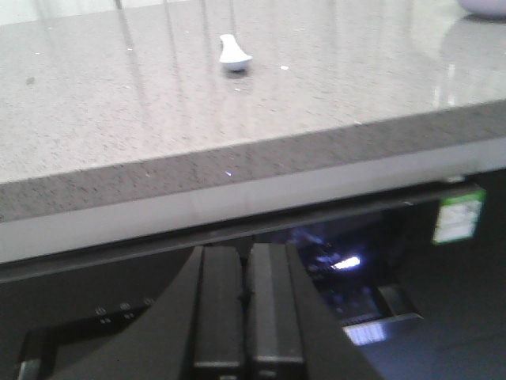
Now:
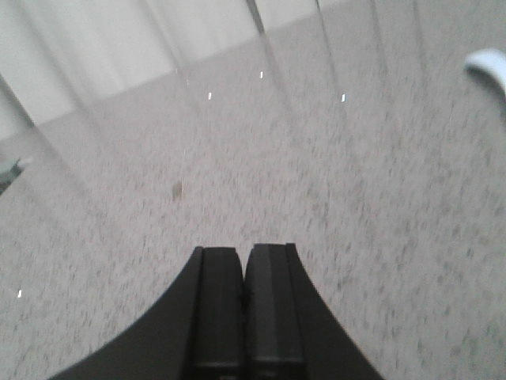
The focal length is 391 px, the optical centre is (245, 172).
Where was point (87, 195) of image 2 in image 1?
out of view
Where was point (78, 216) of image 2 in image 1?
out of view
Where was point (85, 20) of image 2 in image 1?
out of view
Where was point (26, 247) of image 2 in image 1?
out of view
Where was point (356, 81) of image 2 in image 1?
[165, 40]
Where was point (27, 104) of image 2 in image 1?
out of view
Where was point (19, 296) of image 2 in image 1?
out of view
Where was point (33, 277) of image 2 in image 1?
out of view
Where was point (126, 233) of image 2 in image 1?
out of view
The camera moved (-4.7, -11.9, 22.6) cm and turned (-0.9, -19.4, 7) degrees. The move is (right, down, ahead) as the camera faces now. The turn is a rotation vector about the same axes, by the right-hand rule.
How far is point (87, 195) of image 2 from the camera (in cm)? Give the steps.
Match in image 1: out of view, so can't triangulate
Depth by eye ≈ 41.4 cm
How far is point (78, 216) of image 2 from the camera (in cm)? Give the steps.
Match in image 1: out of view, so can't triangulate
Depth by eye ≈ 38.2 cm
